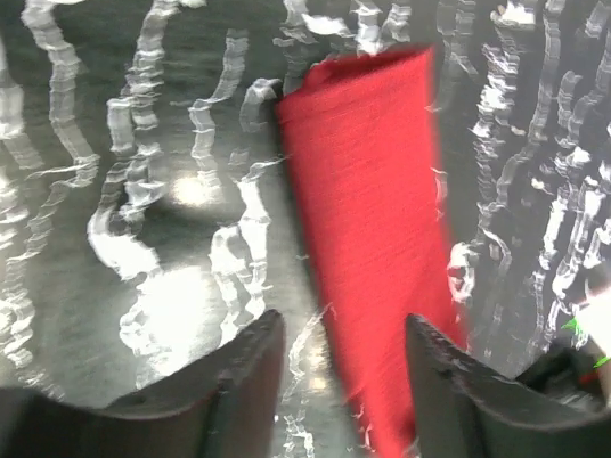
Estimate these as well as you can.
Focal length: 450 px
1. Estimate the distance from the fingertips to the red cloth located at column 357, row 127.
That's about 12.3 centimetres.
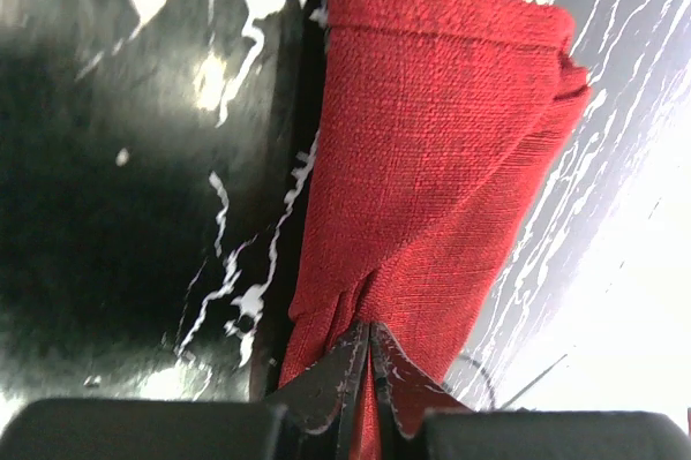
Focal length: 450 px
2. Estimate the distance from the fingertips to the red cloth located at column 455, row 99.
That's about 7.7 centimetres.
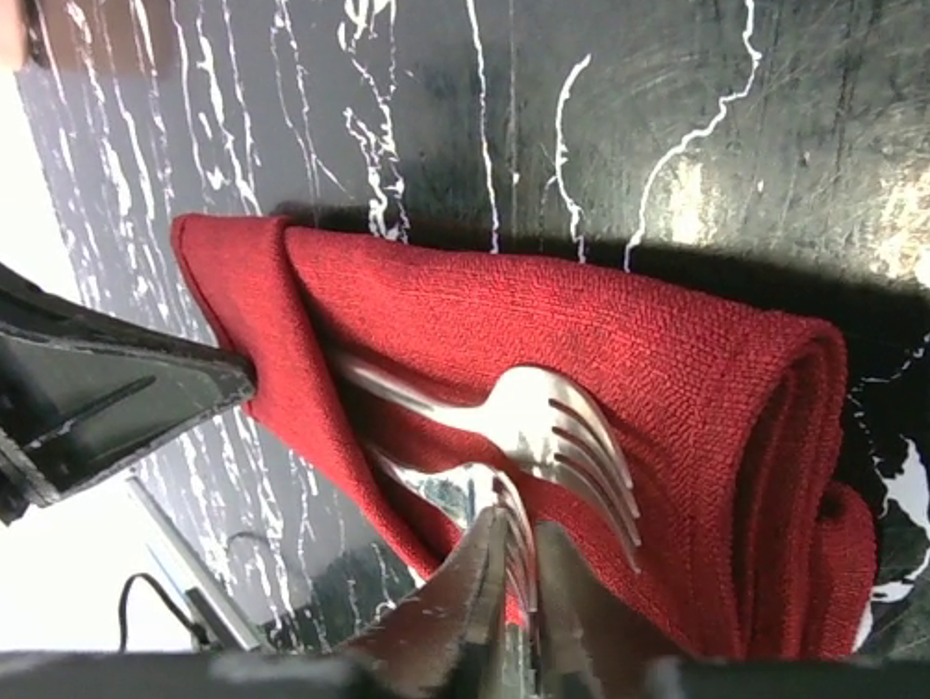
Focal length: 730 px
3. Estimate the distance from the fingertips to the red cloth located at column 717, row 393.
That's about 5.7 centimetres.
